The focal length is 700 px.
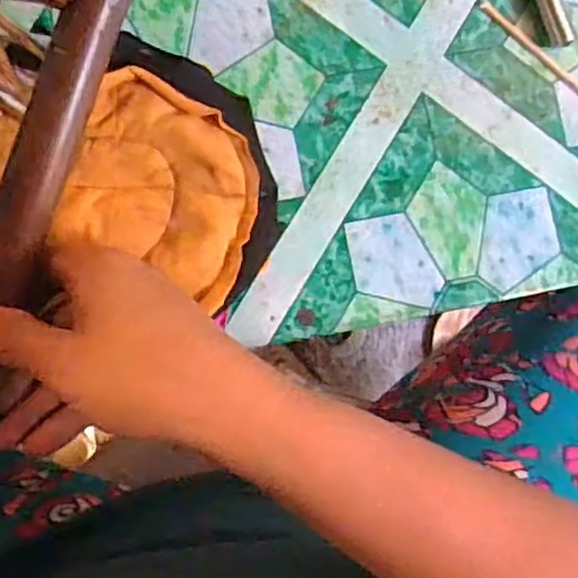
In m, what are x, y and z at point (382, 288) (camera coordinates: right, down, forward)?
(0.046, 0.000, 0.353)

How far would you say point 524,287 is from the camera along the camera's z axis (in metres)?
0.361

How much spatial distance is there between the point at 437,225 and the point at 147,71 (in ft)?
0.530

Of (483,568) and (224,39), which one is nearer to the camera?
(483,568)

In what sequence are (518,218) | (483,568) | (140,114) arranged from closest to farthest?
(483,568) → (140,114) → (518,218)

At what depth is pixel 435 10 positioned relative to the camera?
36.3 centimetres

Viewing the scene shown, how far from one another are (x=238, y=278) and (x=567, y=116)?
193 mm

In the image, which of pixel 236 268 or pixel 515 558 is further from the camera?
pixel 236 268

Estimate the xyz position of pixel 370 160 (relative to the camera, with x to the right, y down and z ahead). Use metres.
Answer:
(0.042, -0.066, 0.357)

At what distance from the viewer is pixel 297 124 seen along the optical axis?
0.353 meters

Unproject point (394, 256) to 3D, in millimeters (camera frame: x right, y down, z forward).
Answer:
(53, -17, 356)

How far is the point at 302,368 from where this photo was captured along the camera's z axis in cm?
94.1

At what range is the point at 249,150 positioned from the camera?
0.337 metres

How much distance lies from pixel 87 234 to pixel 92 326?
0.081 meters

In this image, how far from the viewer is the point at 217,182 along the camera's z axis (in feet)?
1.106

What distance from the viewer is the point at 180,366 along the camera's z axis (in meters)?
0.256

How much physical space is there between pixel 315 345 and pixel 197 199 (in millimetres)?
627

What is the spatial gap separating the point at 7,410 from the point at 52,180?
0.103m

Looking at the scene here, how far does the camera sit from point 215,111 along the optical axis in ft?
1.085

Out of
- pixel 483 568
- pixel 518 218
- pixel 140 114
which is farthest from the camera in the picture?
pixel 518 218

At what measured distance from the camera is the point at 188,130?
33.2cm

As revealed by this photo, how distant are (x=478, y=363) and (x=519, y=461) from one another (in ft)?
0.243
